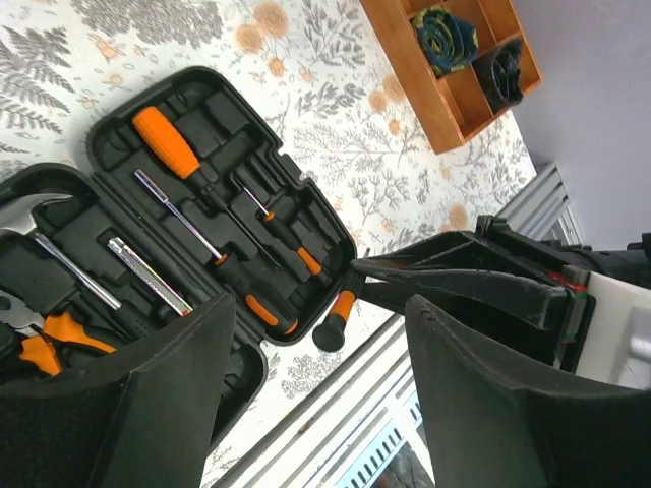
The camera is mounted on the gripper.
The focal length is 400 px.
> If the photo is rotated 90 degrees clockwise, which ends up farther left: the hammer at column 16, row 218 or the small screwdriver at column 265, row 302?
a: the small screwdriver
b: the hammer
a
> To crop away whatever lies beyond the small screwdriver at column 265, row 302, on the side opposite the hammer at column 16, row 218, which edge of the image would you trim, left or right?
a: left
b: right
b
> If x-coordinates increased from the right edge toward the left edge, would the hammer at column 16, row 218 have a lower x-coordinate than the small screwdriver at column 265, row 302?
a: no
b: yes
a
